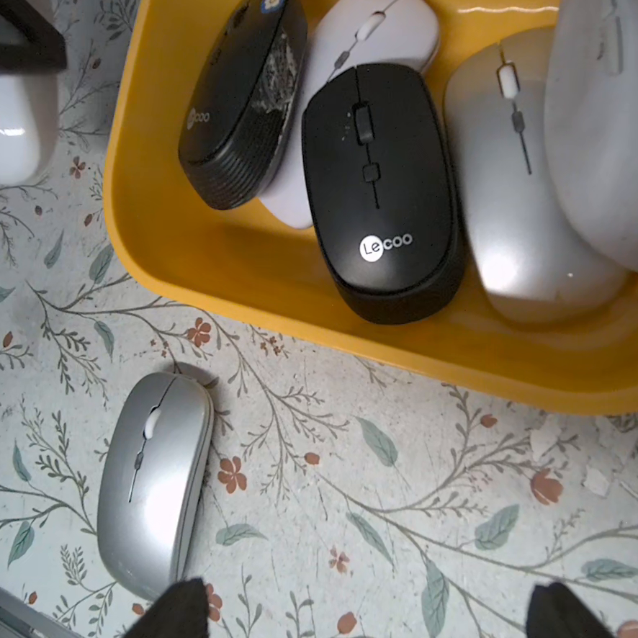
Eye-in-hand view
> Hey, how wide's the black mouse near (376, 161)? Reply in plain English.
The physical width of the black mouse near (376, 161) comes out to 5.8 cm.
> Which is closer to where the photo was taken from, the black mouse near (376, 161) or the grey mouse near (155, 461)? Reply in plain English.
Looking at the black mouse near (376, 161) and the grey mouse near (155, 461), what sits nearer the lens is the black mouse.
